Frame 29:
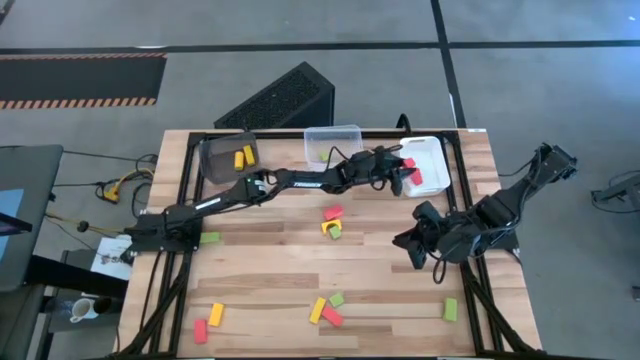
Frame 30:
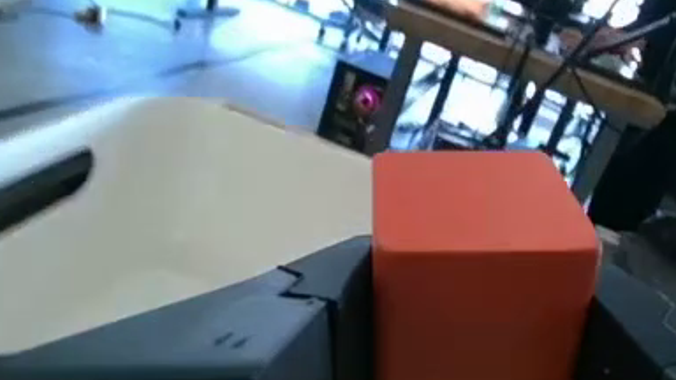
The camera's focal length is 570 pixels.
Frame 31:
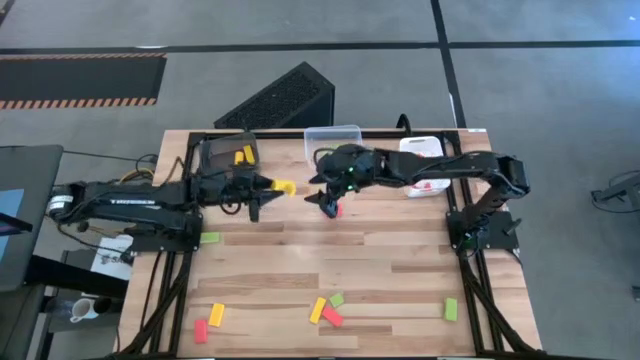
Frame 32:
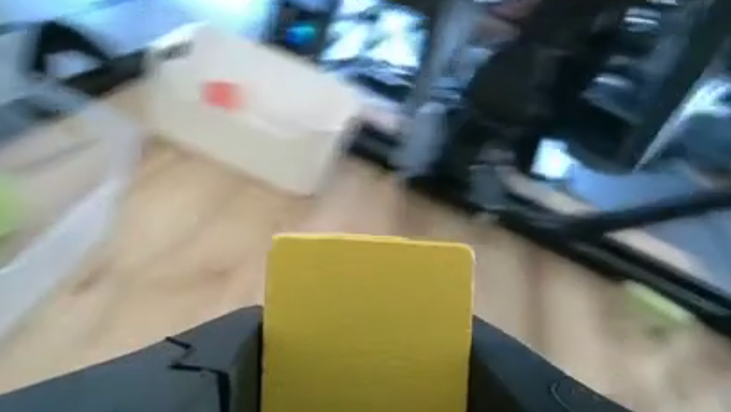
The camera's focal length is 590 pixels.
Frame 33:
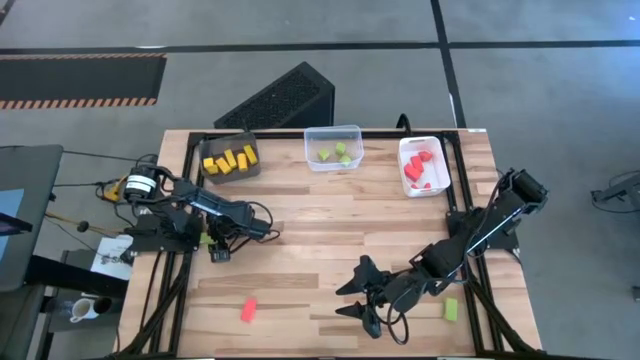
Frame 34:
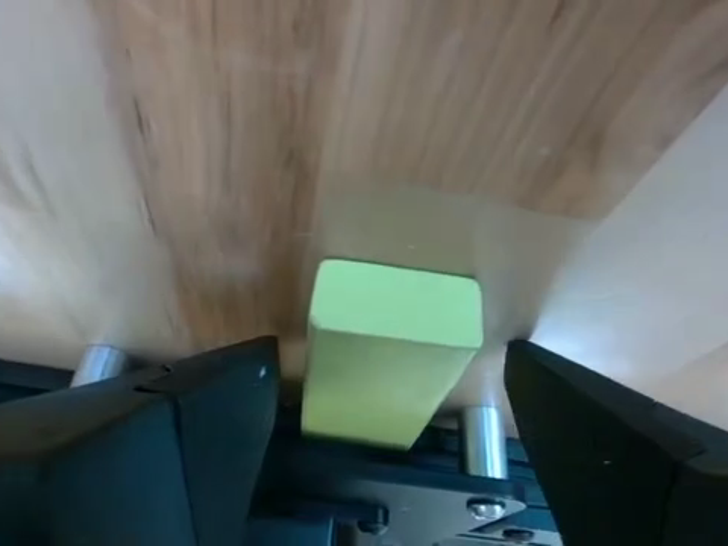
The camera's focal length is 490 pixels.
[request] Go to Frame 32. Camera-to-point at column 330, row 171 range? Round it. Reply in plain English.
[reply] Roughly 2 ft.
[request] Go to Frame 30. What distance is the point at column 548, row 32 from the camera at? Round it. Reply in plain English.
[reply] Looks like 5 ft.
